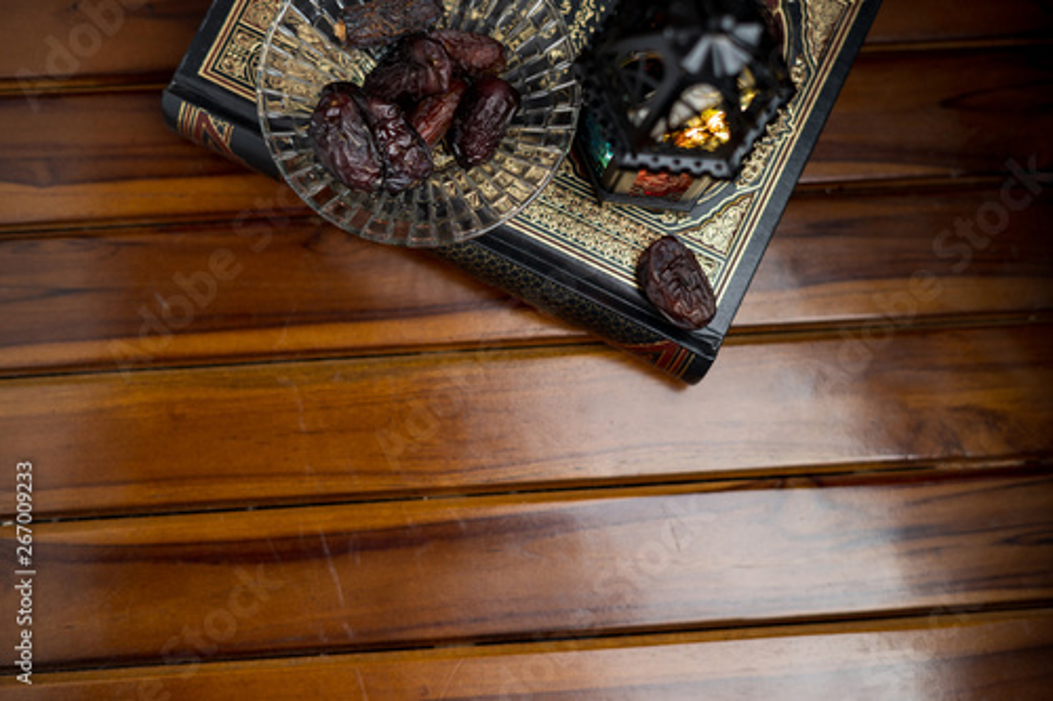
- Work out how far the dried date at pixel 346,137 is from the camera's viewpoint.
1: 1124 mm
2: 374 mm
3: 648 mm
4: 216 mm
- 2
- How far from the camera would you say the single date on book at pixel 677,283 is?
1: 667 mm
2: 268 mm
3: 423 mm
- 3
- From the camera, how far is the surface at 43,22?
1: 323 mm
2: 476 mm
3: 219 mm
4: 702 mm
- 2
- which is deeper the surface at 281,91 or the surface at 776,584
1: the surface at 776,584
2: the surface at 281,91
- 1
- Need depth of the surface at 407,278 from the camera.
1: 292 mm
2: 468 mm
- 2
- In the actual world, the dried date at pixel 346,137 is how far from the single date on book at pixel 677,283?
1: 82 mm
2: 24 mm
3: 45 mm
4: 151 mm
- 4
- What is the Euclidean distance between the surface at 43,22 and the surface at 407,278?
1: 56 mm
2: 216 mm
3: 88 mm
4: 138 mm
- 2
